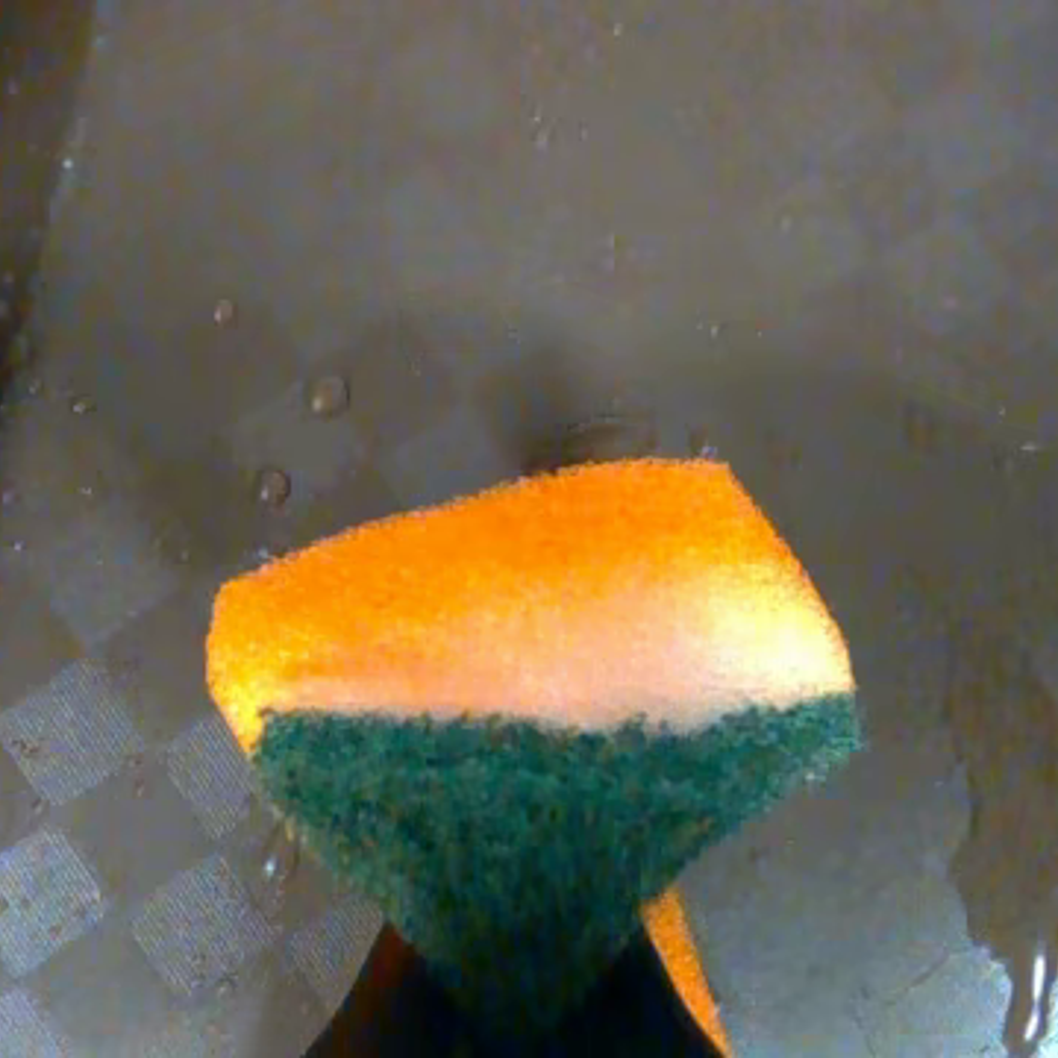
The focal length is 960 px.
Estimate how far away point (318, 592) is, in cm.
7.6
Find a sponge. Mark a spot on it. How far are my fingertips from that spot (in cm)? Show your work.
Where the fingertips would meet: pixel (514, 868), depth: about 9.5 cm
Sponge: pixel (530, 677), depth: about 7.0 cm
Ahead = object depth - fingertip depth = 7.0 - 9.5 = -2.5 cm
Right of the fingertips: about 0.1 cm
Down from the fingertips: about -2.3 cm
Straight-line distance = sqrt(ahead^2 + right^2 + down^2) = sqrt((-2.5)^2 + 0.1^2 + (-2.3)^2) = 3.4 cm
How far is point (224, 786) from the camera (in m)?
0.105
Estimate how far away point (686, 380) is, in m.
0.113
